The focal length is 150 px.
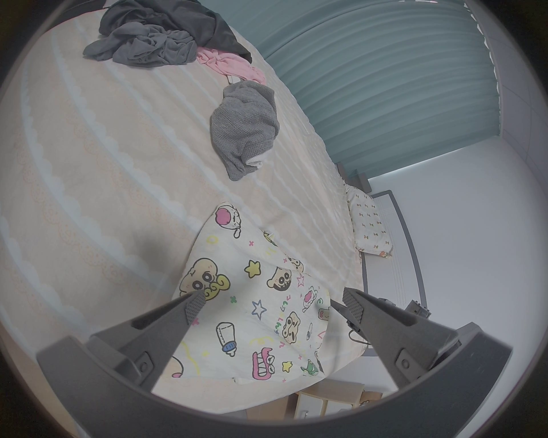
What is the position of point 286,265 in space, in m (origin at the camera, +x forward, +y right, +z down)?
(0.237, 0.021, 0.077)

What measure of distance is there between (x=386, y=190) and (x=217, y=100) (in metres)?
1.756

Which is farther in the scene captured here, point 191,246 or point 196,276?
point 191,246

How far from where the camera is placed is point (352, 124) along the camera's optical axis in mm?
1193

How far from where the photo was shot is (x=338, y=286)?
50.8cm

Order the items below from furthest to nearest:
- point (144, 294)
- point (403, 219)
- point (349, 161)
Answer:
point (349, 161)
point (403, 219)
point (144, 294)

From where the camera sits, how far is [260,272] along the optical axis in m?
0.174

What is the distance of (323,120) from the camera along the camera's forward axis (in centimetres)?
123.4

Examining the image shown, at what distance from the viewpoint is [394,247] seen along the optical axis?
3.321ft

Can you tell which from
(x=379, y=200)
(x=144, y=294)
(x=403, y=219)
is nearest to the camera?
(x=144, y=294)

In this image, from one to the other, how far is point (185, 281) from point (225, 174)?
17.5cm

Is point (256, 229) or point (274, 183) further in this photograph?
point (274, 183)

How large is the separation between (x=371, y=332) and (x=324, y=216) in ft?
1.747

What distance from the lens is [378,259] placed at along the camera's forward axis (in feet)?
3.438

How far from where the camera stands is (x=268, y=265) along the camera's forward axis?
0.186 metres

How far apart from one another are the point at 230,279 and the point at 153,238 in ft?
0.303

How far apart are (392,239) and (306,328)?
127.2 centimetres

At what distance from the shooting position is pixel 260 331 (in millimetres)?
151

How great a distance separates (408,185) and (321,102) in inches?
48.50

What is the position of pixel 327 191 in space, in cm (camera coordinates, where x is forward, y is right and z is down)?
(72.2, 27.9, -13.9)

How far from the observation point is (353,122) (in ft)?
3.854

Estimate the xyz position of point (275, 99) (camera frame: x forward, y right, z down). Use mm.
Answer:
(538, 10, -523)

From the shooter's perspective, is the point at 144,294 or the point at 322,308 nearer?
the point at 144,294
